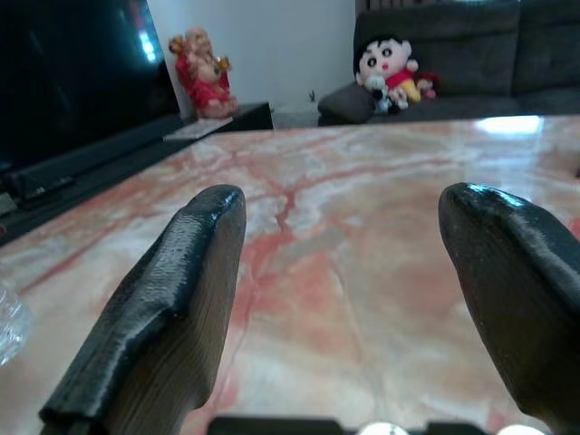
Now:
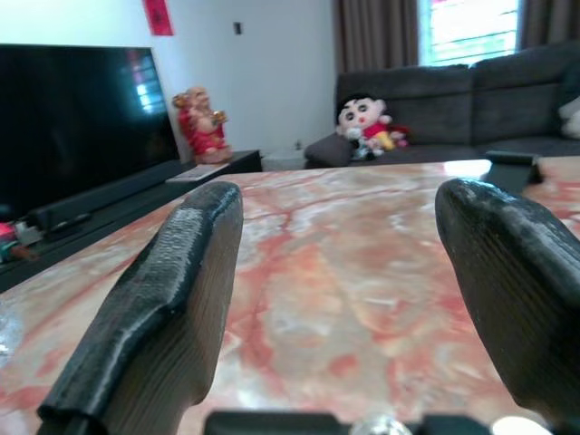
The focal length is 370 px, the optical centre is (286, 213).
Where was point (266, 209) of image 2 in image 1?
[260, 187]
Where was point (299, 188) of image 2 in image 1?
[308, 154]
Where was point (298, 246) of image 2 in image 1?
[301, 257]
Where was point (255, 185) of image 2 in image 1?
[252, 149]
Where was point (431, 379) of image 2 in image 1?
out of view
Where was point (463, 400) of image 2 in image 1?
out of view
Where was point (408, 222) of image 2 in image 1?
hidden
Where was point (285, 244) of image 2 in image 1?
[282, 250]
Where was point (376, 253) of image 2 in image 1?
[427, 279]
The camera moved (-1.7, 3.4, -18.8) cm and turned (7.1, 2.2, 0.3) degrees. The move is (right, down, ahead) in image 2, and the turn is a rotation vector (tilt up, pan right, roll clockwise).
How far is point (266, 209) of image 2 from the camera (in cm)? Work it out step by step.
Same point in image 1: (260, 187)
Lens distortion: small
With the camera's turn undone = (260, 187) rotated by (-7.1, -2.2, -0.3) degrees = (246, 233)
Disparity in y = 233 - 209 = 24 px
Pixels from centre = 233 - 213 = 20 px
Depth = (focal length * move down - pixels from centre * move ahead) / disparity = (370 * 3.4 - 20 * (-18.8)) / 24 = (1258 - (-376)) / 24 = 1634 / 24 = 68.1 cm
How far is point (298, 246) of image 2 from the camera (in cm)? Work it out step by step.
Same point in image 1: (301, 257)
Lens distortion: small
With the camera's turn undone = (301, 257) rotated by (-7.1, -2.2, -0.3) degrees = (287, 304)
Disparity in y = 304 - 246 = 58 px
Pixels from centre = 304 - 213 = 91 px
Depth = (focal length * move down - pixels from centre * move ahead) / disparity = (370 * 3.4 - 91 * (-18.8)) / 58 = (1258 - (-1710.8)) / 58 = 2968.8 / 58 = 51.2 cm
